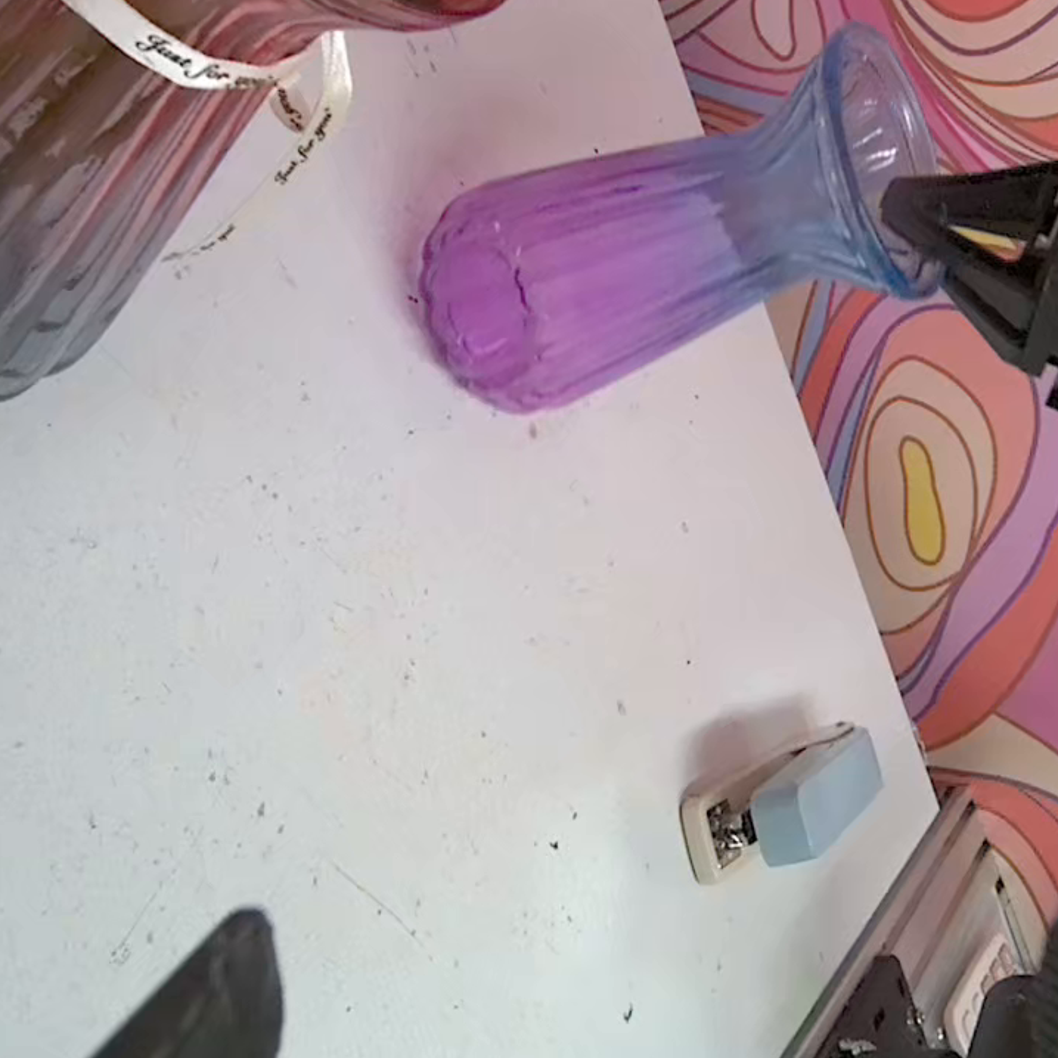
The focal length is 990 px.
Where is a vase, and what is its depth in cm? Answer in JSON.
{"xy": [588, 263], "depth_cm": 43.7}
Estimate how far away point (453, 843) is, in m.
0.387
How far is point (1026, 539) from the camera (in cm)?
74.1
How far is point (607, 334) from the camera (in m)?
0.452
